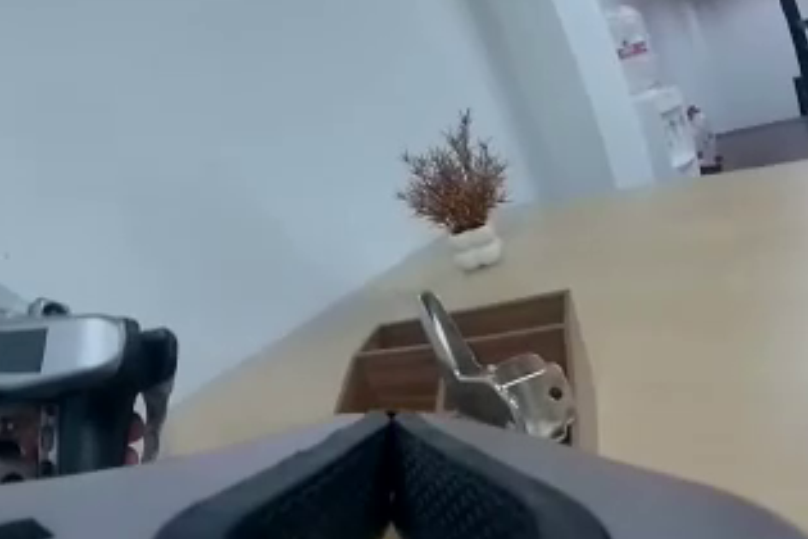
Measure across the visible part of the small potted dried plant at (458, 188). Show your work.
Physical size ≈ 22.0 cm
Endpoints: (431, 149), (501, 250)
Apparent size = √((501 - 431)² + (250 - 149)²) = 123 px
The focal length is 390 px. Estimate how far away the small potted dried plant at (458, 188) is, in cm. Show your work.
Distance from the camera = focal length · physical size / apparent size = 390 · 22.0 / 123 = 69.8 cm
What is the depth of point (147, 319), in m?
0.598
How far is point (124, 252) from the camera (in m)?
0.587
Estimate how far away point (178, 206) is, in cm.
65.4
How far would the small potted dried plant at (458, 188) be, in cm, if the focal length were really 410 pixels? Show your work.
Distance from the camera = focal length · physical size / apparent size = 410 · 22.0 / 123 = 73.3 cm
